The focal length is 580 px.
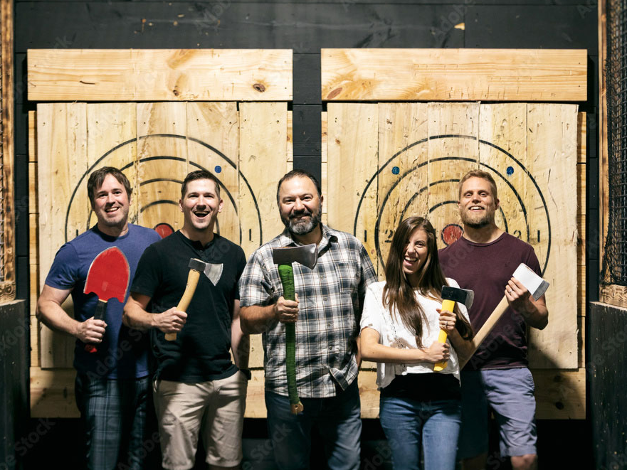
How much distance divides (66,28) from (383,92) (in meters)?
2.18

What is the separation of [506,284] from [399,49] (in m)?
1.71

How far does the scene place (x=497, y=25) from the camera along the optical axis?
3965mm

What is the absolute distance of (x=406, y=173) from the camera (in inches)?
151

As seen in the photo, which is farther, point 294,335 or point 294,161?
point 294,161

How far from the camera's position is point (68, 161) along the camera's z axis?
3781mm

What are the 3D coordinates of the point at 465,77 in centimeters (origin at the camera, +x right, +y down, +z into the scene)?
(101, -105, 384)

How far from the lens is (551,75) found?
386 centimetres

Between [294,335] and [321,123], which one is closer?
[294,335]

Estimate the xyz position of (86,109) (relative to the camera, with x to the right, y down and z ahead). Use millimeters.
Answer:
(-1492, -823, 3787)

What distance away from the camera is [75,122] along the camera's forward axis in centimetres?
379

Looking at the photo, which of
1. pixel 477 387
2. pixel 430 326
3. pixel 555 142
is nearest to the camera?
pixel 430 326

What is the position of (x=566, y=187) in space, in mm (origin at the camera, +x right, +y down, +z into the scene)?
(1674, -316, 3849)

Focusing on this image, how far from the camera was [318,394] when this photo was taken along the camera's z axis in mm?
2725

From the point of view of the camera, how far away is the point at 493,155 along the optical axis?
3848mm

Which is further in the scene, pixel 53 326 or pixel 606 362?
pixel 606 362

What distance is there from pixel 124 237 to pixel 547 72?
2.90 m

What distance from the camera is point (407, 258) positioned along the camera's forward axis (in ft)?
9.04

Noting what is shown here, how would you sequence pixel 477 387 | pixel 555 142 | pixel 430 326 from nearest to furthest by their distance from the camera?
pixel 430 326
pixel 477 387
pixel 555 142

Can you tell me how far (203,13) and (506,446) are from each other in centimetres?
328

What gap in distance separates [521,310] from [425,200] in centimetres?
111

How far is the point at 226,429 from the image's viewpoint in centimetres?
299

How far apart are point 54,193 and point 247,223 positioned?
1276 millimetres
